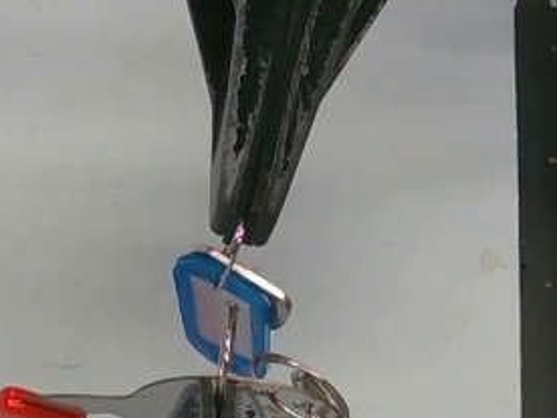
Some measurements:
**Pick the farther one: the blue key at (227, 309) or the spot at (469, 376). Use a full sentence.**
Checking the blue key at (227, 309) against the spot at (469, 376), the farther from the camera turns out to be the spot at (469, 376).

**depth of the spot at (428, 338)
No need to be exact. Use a full sentence.**
Measured from the camera, the spot at (428, 338) is 40 centimetres away.

**Could you figure out which of the spot at (497, 130) and the spot at (396, 318) is farther away? Use a full sentence.**
Of the spot at (497, 130) and the spot at (396, 318), the more distant from the viewpoint is the spot at (497, 130).

